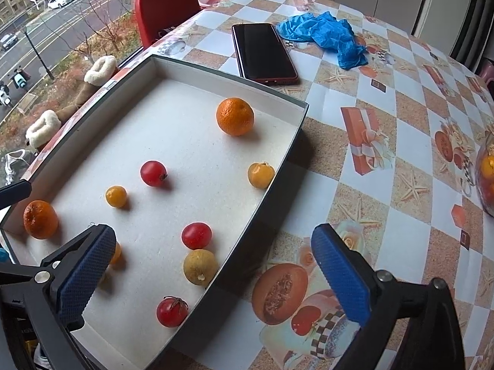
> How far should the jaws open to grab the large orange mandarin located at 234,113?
36 millimeters
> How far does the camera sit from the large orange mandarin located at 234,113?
215 millimeters
